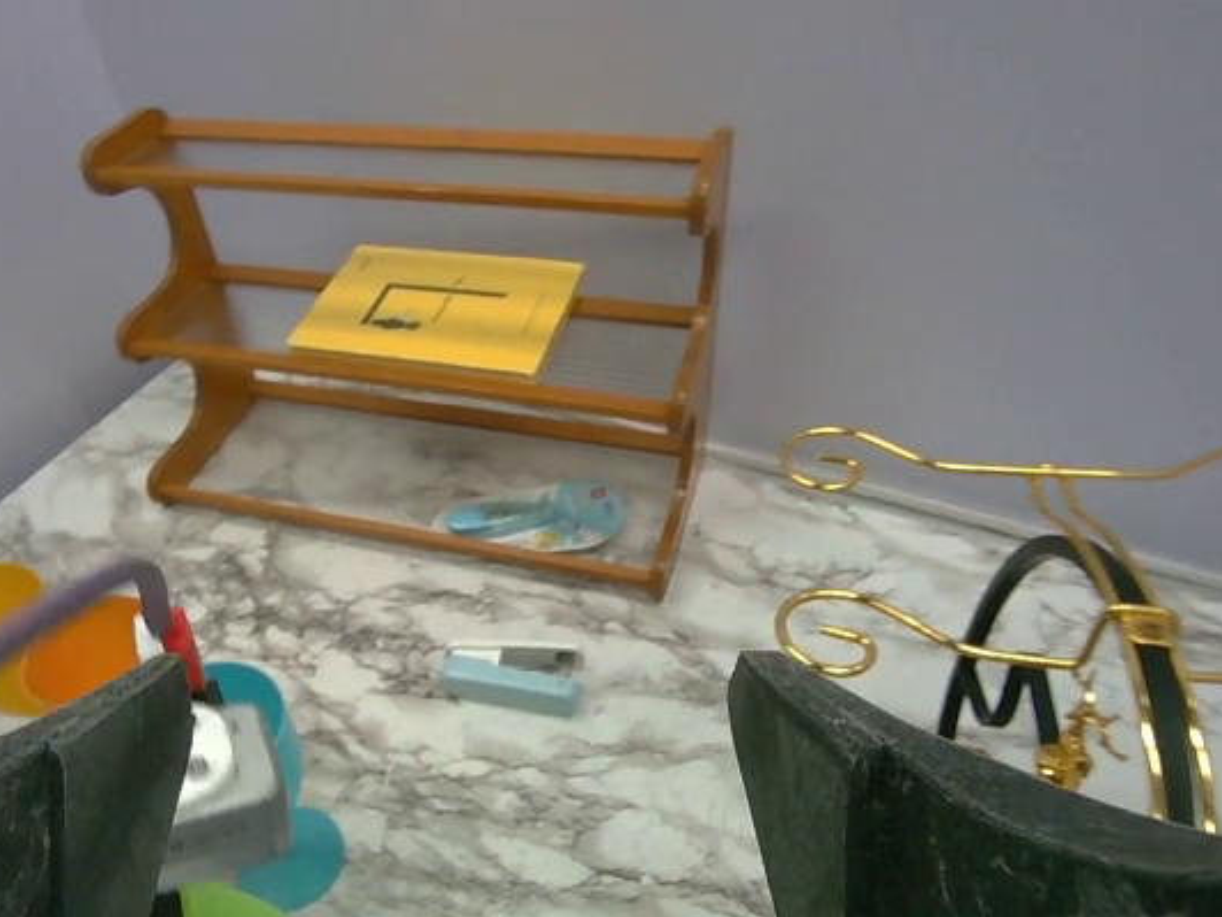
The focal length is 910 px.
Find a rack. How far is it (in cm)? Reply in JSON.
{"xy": [184, 320], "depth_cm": 81.1}
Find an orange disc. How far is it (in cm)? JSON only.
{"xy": [88, 653], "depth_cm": 55.3}
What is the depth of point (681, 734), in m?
0.64
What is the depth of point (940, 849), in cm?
8.1
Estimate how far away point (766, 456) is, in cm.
83.7
